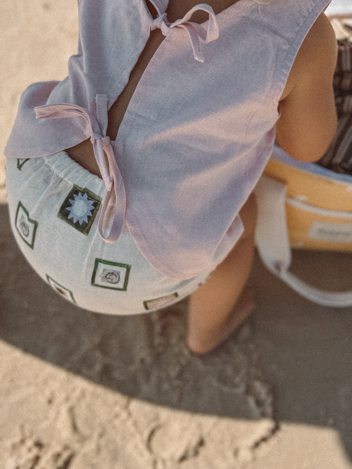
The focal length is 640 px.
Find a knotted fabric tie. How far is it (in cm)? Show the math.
Position in the image: (99, 153)
Endpoints: (76, 105), (120, 233)
Span in pixels = sqrt((120 - 76)**2 + (233 - 105)**2) = 135 px
Physical span ~ 14.5 cm
Depth = focal length * physical span / span in pixels = 640 * 14.5 / 135 = 68.7 cm
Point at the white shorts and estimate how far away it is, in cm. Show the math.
Position in the image: (79, 243)
Endpoints: (7, 167), (152, 310)
Span in pixels = sqrt((152 - 7)**2 + (310 - 167)**2) = 204 px
Physical span ~ 23.4 cm
Depth = focal length * physical span / span in pixels = 640 * 23.4 / 204 = 73.4 cm
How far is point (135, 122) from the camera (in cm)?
67.7
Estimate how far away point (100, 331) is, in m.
1.004
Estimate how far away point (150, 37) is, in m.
0.673
